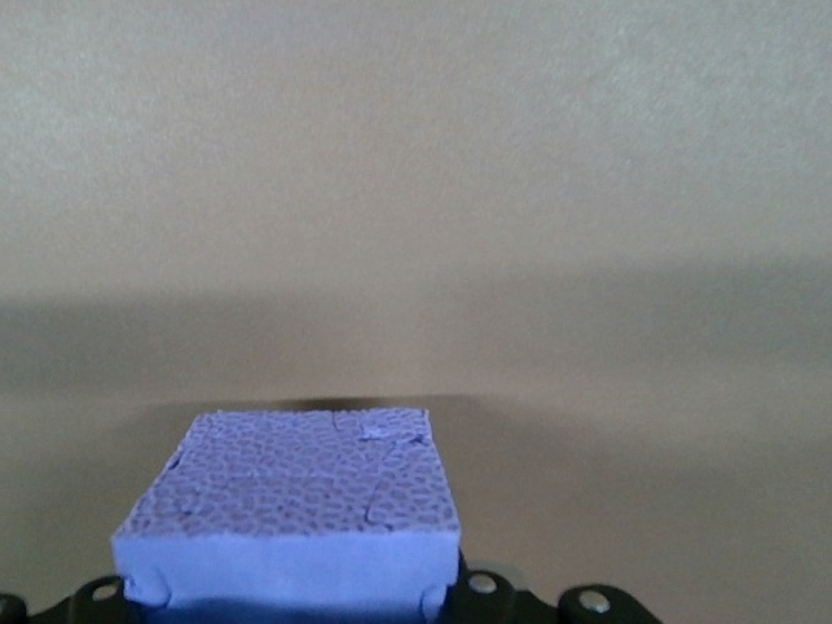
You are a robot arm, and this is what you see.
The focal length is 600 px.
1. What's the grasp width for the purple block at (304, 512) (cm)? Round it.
About 6 cm
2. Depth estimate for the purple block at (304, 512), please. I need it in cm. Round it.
About 11 cm
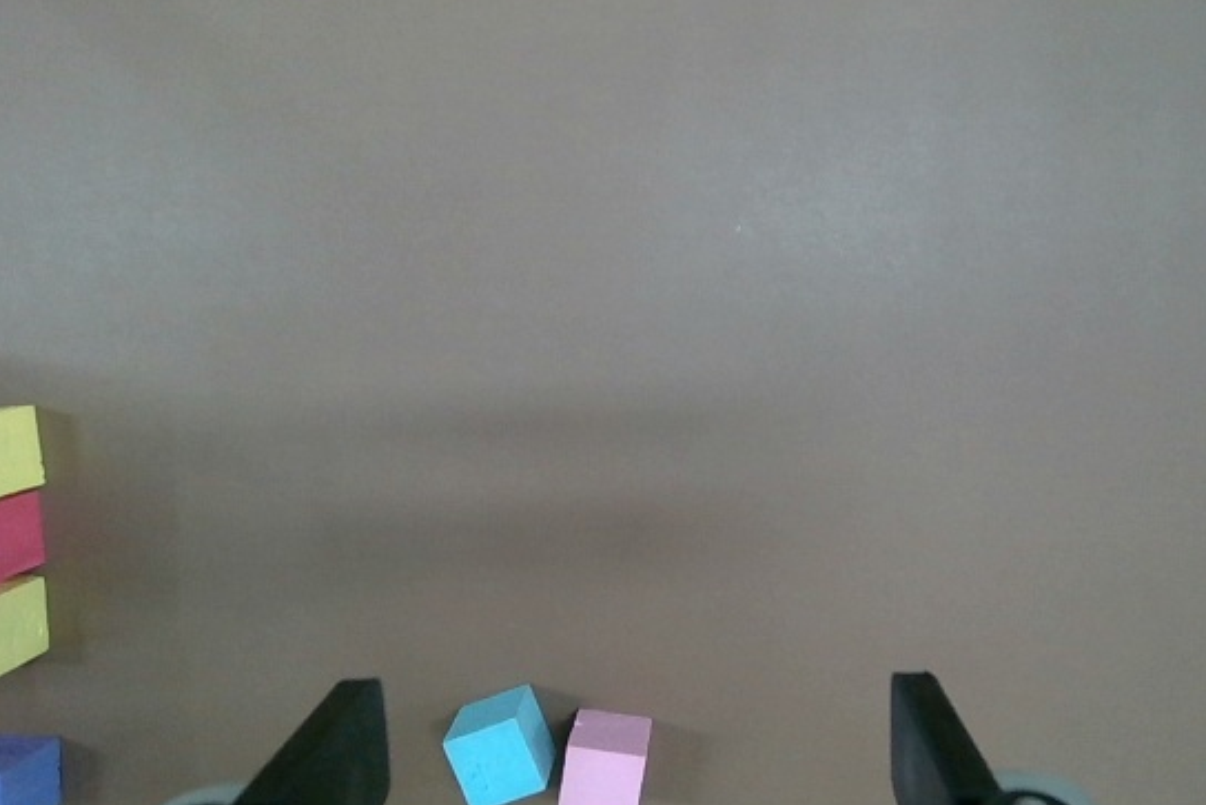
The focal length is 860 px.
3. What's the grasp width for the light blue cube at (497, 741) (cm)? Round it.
About 7 cm
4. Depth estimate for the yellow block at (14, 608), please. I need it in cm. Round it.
About 65 cm
